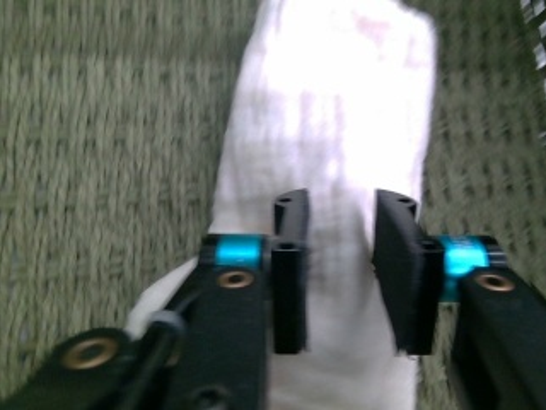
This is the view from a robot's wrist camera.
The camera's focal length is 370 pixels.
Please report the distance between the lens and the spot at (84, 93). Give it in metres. 0.146 m
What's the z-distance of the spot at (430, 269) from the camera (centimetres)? 7.3 cm
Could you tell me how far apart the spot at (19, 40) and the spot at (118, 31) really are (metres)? 0.035 m
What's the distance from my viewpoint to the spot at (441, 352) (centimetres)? 12.9 cm
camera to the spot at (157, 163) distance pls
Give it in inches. 5.6 in
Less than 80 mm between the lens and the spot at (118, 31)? Nope
